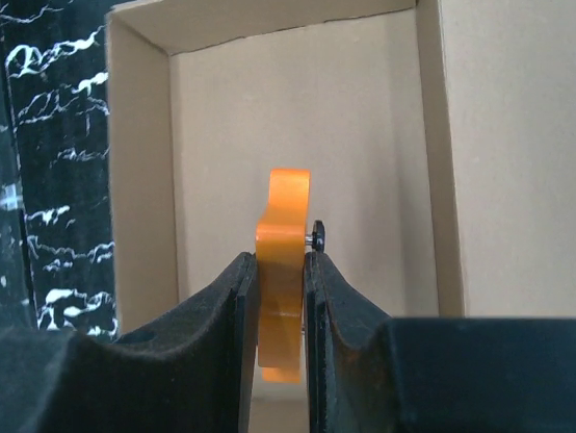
Q: How far away does pixel (x=286, y=395) sit from the point where this was shot, in cm?
A: 27 centimeters
Q: What's the front-to-back distance from pixel (x=442, y=199) to pixel (x=32, y=180), relative to the camera, in cm?
A: 12 centimeters
Q: Length of the straight line joining pixel (x=200, y=131) and pixel (x=437, y=55), in cm?
A: 17 centimeters
